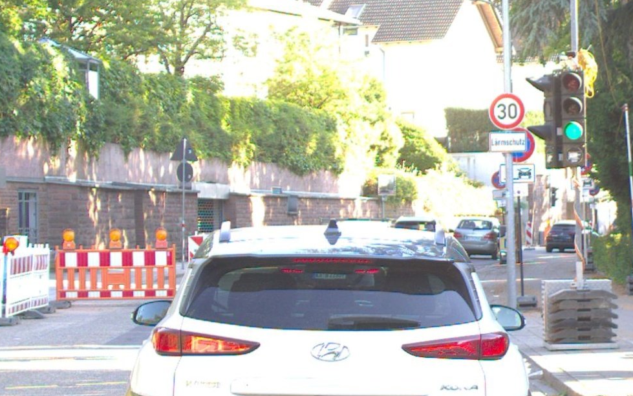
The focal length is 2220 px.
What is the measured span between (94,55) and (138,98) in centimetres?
564

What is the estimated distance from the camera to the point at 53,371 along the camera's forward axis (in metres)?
23.6

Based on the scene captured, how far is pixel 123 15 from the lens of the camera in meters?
73.2

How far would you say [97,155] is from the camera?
6216 cm

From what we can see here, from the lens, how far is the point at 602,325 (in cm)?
2542

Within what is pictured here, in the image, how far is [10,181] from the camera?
53.9 metres

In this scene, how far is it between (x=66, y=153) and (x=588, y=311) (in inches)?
1356

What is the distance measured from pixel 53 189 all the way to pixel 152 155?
11.1 metres

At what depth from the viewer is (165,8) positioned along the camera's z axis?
243 feet

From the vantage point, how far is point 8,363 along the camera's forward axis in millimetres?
24770

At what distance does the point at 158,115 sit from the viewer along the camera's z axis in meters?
69.3

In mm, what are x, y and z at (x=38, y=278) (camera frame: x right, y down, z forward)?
(-4364, 1260, 35071)

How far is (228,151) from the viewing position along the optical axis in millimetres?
78943

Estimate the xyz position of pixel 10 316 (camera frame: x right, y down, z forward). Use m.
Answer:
(-4.80, 1.84, 34.94)

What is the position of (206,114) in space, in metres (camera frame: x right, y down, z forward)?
(-3.77, -2.86, 76.75)
